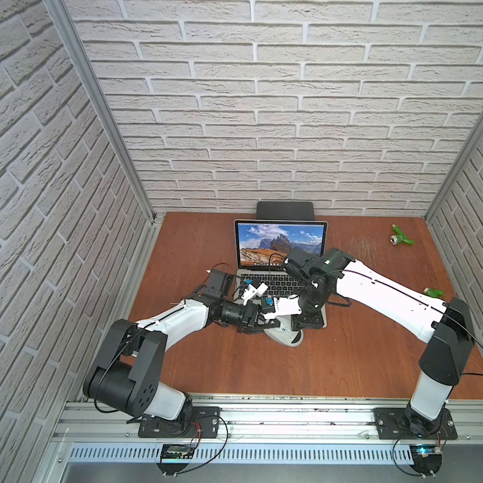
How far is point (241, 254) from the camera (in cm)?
101.2
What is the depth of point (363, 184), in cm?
114.7
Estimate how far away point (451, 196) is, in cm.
111.9
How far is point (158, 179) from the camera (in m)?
1.131
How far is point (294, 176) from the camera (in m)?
1.121
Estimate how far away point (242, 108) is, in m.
0.914
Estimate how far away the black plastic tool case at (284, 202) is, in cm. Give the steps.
Endpoints: (256, 203), (312, 201)
True span ≈ 23.1 cm
Span in pixels = √((312 − 256)² + (203 − 201)²) = 56 px
Focal length ≈ 290 px
Depth = focal length × true span / span in pixels = 290 × 23.1 / 56 = 119.6 cm
